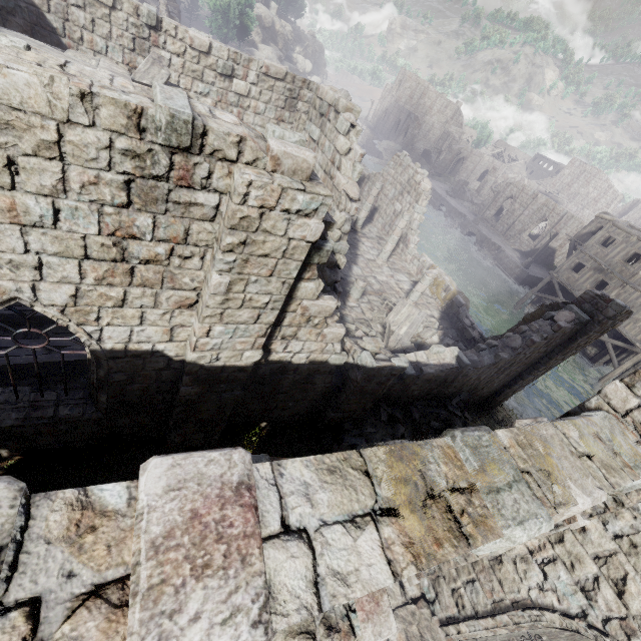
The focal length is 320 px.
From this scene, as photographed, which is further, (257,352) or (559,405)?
(559,405)

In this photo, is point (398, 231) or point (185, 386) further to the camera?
point (398, 231)

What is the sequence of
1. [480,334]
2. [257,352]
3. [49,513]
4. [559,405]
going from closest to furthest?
[49,513], [257,352], [480,334], [559,405]

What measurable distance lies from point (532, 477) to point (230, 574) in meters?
2.70

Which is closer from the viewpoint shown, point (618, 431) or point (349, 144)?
point (618, 431)

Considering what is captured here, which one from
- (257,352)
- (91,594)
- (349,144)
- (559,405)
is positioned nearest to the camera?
(91,594)

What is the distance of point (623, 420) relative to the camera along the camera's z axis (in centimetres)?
442

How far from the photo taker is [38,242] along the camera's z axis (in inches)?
150

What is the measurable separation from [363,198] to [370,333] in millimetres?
16084

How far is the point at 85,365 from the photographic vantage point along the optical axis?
8.12 meters

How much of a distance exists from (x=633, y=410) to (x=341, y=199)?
344 inches

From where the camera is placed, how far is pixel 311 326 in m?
6.79

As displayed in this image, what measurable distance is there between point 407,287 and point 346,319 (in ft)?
23.3

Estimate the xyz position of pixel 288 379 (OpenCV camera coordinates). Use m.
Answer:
(-0.79, 1.47, 8.02)

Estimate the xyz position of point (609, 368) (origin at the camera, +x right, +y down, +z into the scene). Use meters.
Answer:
(26.43, 4.35, 29.31)

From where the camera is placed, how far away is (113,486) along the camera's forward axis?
1589mm

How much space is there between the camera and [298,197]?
4.17 meters

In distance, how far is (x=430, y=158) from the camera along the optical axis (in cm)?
6525

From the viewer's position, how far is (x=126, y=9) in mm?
9141

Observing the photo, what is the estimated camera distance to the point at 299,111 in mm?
12336

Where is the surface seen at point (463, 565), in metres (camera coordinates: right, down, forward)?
(2.99, 5.13, 6.71)

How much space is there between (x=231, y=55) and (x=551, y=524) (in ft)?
46.0

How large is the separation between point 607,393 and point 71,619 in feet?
19.9
